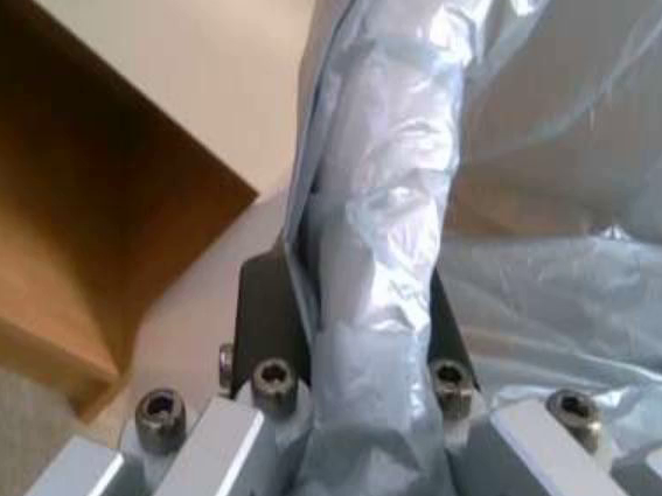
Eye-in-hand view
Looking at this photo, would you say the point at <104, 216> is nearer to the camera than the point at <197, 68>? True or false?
False
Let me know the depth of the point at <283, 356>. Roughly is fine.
Approx. 108 millimeters
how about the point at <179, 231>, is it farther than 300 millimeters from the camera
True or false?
True
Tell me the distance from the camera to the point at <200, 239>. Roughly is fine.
Approx. 489 millimeters
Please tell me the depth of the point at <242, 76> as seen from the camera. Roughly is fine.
Approx. 344 millimeters
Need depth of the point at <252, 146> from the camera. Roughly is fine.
Approx. 378 millimeters
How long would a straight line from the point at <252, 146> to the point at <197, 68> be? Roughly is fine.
Approx. 59 millimeters
